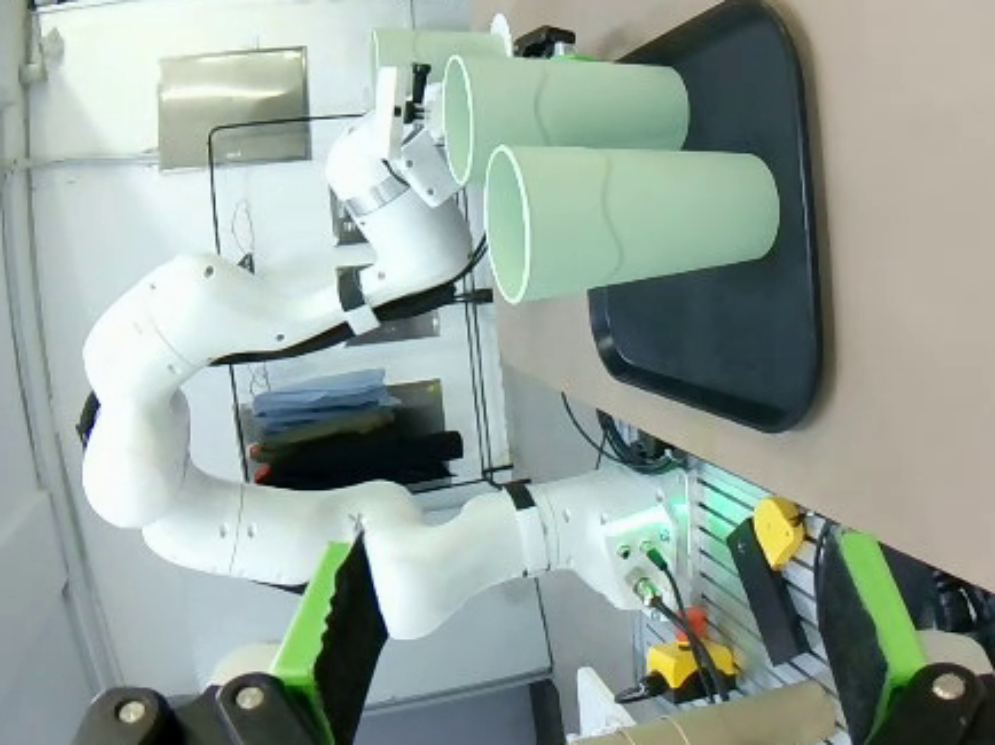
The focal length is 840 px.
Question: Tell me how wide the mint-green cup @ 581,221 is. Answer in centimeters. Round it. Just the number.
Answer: 7

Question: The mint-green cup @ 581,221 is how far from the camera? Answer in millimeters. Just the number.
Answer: 425

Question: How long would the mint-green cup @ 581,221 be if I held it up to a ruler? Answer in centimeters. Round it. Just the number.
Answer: 17

